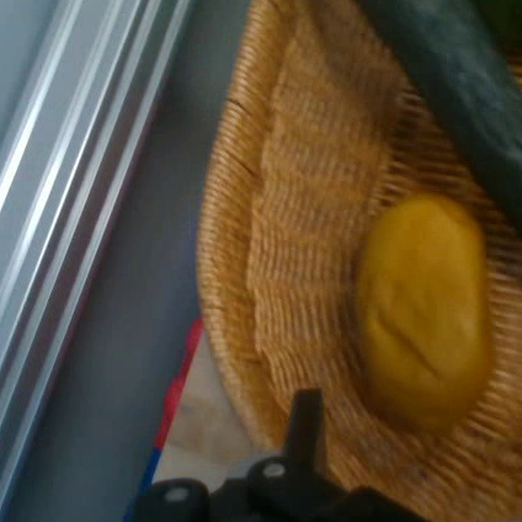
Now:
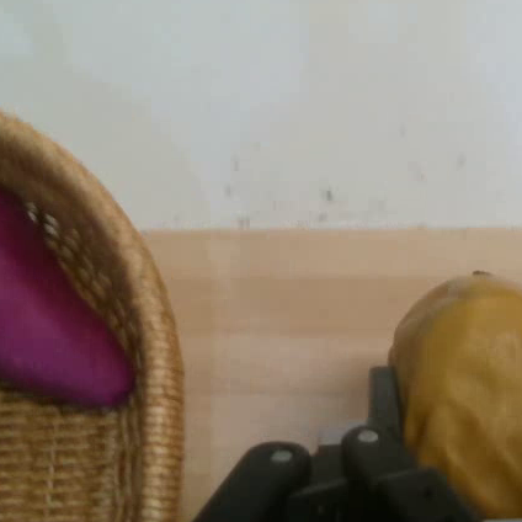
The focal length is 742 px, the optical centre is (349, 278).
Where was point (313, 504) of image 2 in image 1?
moved
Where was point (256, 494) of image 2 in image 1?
on the gripper
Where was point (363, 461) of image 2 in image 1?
on the gripper
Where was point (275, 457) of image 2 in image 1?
on the gripper
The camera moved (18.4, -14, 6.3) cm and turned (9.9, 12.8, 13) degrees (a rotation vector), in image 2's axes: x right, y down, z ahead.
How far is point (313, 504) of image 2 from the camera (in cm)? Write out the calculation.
Match in image 1: it moved, so can't triangulate
Depth ≈ 13.0 cm
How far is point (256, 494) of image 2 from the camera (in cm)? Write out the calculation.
Match in image 1: it moves with the camera, so can't triangulate
Depth ≈ 12.2 cm
